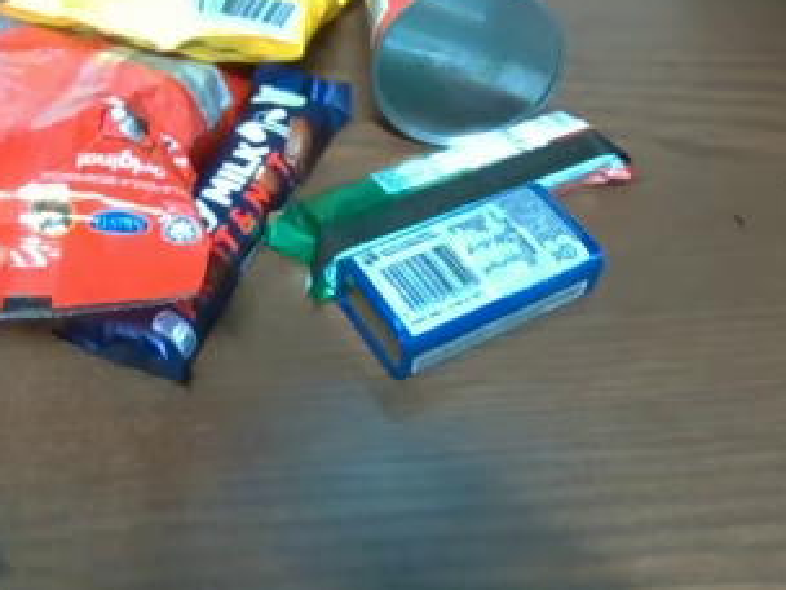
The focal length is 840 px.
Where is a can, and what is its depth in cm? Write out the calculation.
Pixel: (466, 29)
Edges: (371, 17), (543, 0)
Span in pixels = √((543 - 371)² + (17 - 0)²) = 173 px
True span ≈ 5.8 cm
Distance from the camera = focal length × true span / span in pixels = 840 × 5.8 / 173 = 28.2 cm
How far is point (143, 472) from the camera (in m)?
0.229
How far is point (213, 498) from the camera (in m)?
0.226
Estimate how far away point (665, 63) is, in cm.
37.1
